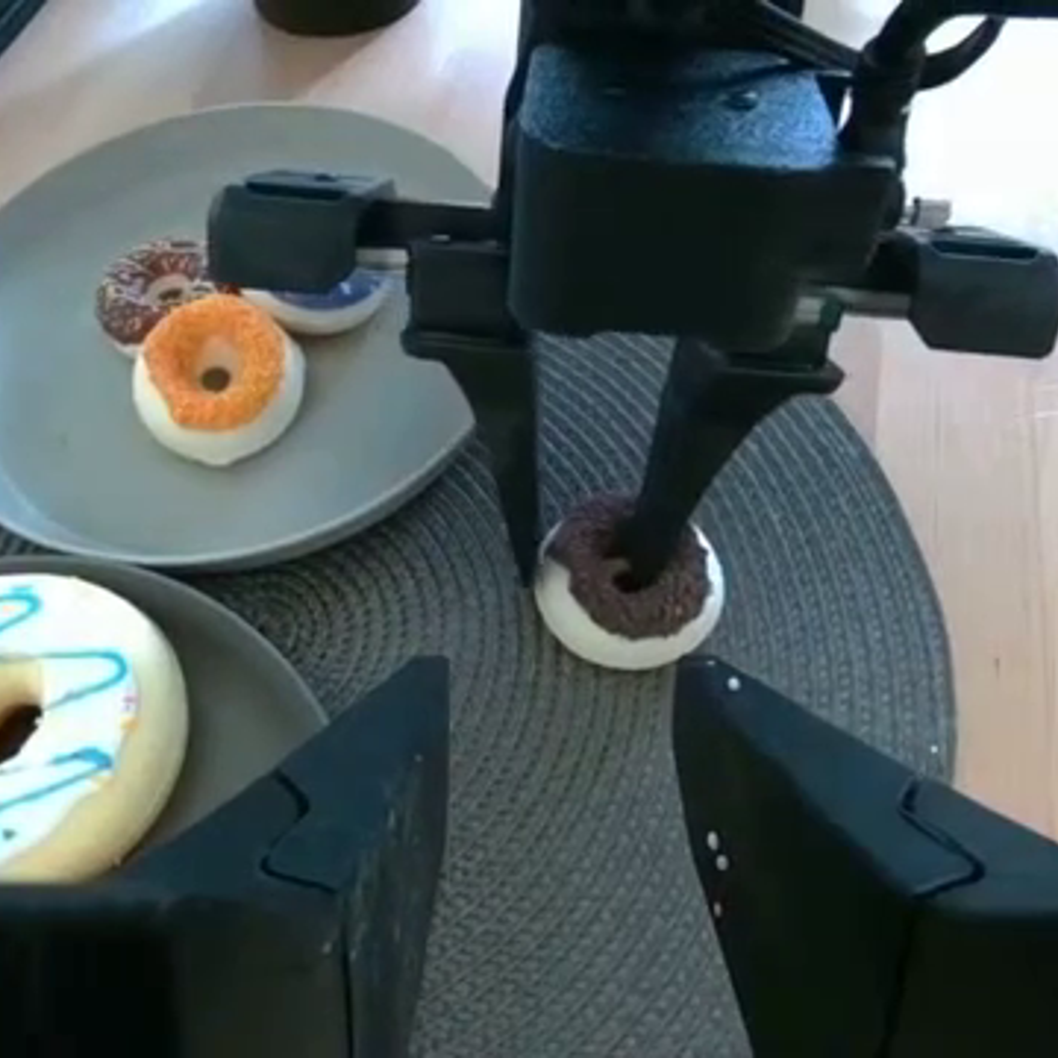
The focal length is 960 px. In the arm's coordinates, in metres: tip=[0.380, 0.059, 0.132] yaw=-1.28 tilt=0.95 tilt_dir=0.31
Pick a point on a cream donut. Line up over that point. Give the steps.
Cream donut: pixel (33, 648)
Where the gripper would land: (552, 948)
Error right in the image ≈ -0.121 m
Error up in the image ≈ 0.061 m
Image right, in the arm's axes = (cos(yaw), sin(yaw)) = (cos(-1.28), sin(-1.28)) = (0.287, -0.958)
Image up, in the arm's axes = (-sin(yaw), cos(yaw)) = (0.958, 0.287)
Move = error right · image right + error up · image up = -0.121 · (0.287, -0.958) + 0.061 · (0.958, 0.287) = (0.024, 0.133) m
Target = tip + move = (0.380, 0.059) + (0.024, 0.133) = (0.404, 0.192) m
Distance to move = √(0.024² + 0.133²) = 0.135 m
Lined up to begin with (within 0.02 m)? 0.135 ≥ 0.02, so no
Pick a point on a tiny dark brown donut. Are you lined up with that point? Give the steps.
Tiny dark brown donut: pixel (639, 615)
Where the gripper would land: (552, 948)
Error right in the image ≈ 0.026 m
Error up in the image ≈ 0.076 m
Image right, in the arm's axes = (cos(yaw), sin(yaw)) = (cos(-1.28), sin(-1.28)) = (0.287, -0.958)
Image up, in the arm's axes = (-sin(yaw), cos(yaw)) = (0.958, 0.287)
Move = error right · image right + error up · image up = 0.026 · (0.287, -0.958) + 0.076 · (0.958, 0.287) = (0.080, -0.003) m
Target = tip + move = (0.380, 0.059) + (0.080, -0.003) = (0.460, 0.056) m
Distance to move = √(0.080² + (-0.003)²) = 0.080 m
Lined up (within 0.02 m)? 0.080 ≥ 0.02, so no
